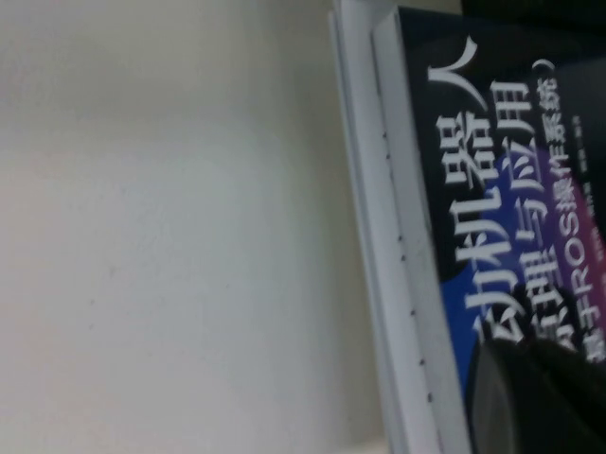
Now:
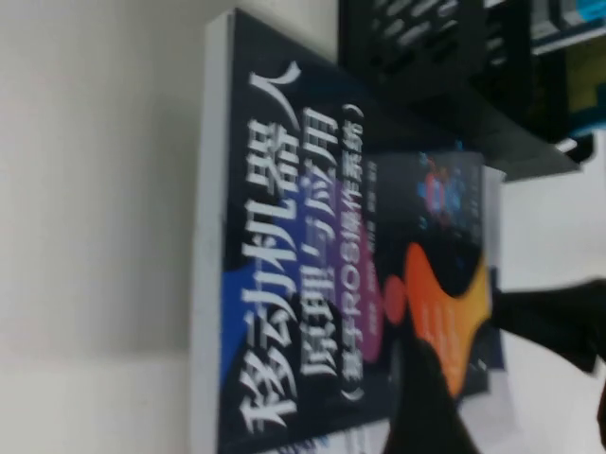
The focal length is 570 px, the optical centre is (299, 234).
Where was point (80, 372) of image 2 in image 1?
[223, 372]
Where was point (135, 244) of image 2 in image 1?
[259, 238]
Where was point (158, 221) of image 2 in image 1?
[279, 210]
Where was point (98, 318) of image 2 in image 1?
[233, 317]
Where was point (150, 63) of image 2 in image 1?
[247, 50]
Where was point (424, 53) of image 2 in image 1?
out of view
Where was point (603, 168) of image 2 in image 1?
out of view
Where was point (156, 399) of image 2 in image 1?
[305, 391]
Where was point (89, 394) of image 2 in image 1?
[235, 393]
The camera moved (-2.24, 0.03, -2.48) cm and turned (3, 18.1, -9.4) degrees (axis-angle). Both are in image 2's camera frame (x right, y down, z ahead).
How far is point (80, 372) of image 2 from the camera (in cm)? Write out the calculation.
Match in image 1: (223, 372)
Lens distortion: small
Without the rotation = (223, 372) rotated by (-3, -18.1, 9.4) degrees = (-5, 389)
Shift in x = -5 - 80 = -85 px
Pixels from centre = -5 - 299 = -304 px
Depth = (focal length * move right - pixels from centre * move ahead) / shift = (570 * (-2.24) - (-304) * (-2.48)) / (-85) = (-1276.8 - 753.92) / (-85) = -2030.72 / (-85) = 23.9 cm
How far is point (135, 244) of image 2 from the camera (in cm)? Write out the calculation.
Match in image 1: (259, 238)
Lens distortion: small
Without the rotation = (259, 238) rotated by (-3, -18.1, 9.4) degrees = (65, 247)
Shift in x = 65 - 135 = -70 px
Pixels from centre = 65 - 299 = -234 px
Depth = (focal length * move right - pixels from centre * move ahead) / shift = (570 * (-2.24) - (-234) * (-2.48)) / (-70) = (-1276.8 - 580.32) / (-70) = -1857.12 / (-70) = 26.5 cm
